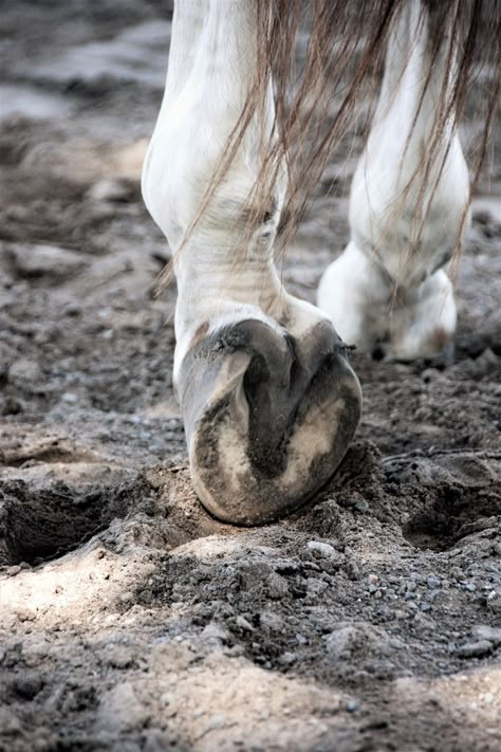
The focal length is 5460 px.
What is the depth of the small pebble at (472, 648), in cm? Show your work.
Opposite edges: (456, 654), (494, 646)
True size ≈ 2.3 cm
Apparent size = √((494 - 456)² + (654 - 646)²) = 39 px
Distance from the camera = focal length × true size / apparent size = 5460 × 2.3 / 39 = 322.0 cm
